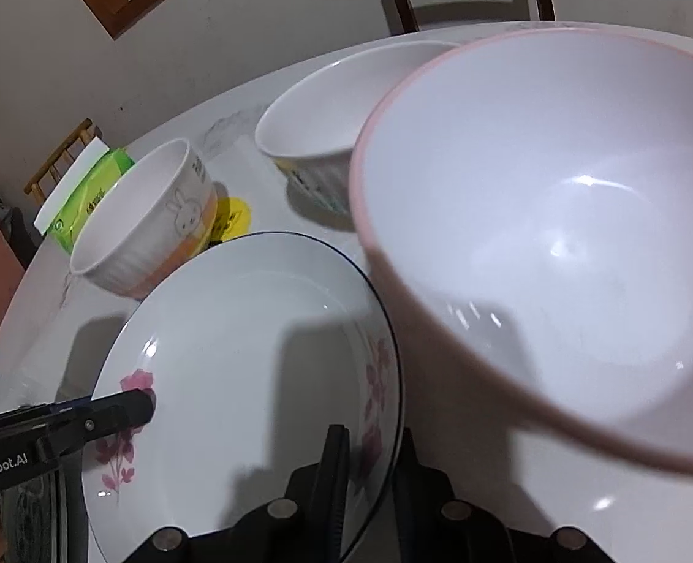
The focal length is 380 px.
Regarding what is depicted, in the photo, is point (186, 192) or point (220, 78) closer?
point (186, 192)

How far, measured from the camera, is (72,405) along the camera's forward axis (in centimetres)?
15.0

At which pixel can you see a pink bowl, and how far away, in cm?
(587, 255), 13.6 cm

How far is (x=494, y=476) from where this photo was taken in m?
0.104

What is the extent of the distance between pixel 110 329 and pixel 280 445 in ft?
0.639

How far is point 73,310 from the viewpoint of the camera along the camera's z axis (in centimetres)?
30.7

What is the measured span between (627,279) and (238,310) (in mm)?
178

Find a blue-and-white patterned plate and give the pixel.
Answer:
(29, 525)

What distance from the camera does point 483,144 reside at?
0.380ft

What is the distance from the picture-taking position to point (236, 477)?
13.6cm

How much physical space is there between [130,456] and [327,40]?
41.36 inches

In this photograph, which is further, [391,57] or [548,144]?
[391,57]

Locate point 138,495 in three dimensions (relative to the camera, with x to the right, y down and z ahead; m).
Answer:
(-0.102, 0.098, 0.139)

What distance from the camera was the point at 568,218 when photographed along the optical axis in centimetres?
14.5

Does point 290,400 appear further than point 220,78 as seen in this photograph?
No

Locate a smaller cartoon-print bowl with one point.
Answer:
[325,96]

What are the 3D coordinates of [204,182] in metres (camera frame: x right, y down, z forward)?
(-0.088, -0.063, 0.217)

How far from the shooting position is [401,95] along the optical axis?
0.101 meters

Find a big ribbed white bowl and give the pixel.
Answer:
(147, 232)

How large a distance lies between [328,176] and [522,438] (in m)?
0.119

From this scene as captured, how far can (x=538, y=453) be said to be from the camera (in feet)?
0.337
